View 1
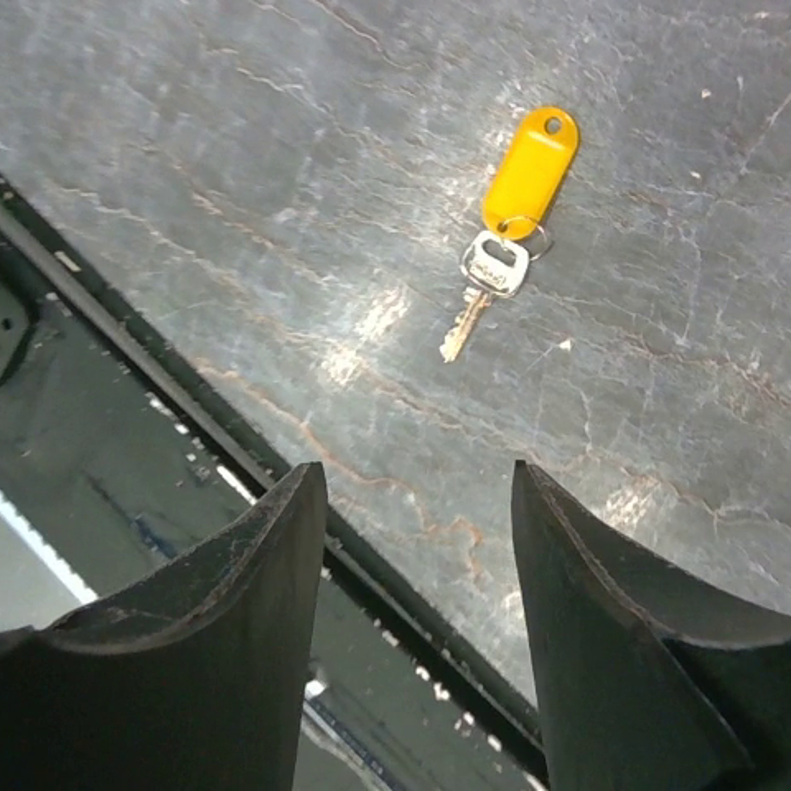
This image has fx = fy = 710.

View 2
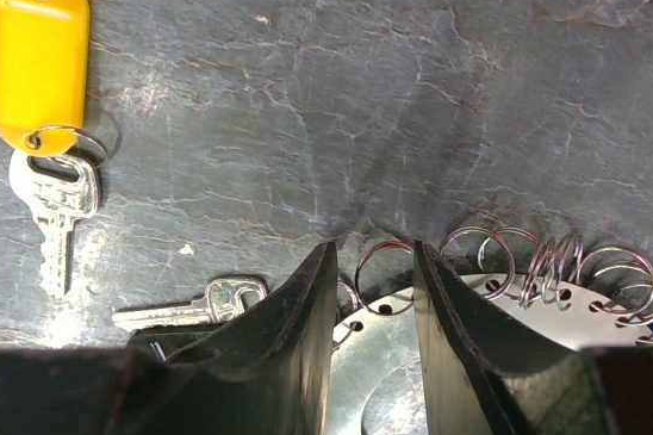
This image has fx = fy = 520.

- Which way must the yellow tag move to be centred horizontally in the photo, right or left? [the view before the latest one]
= left
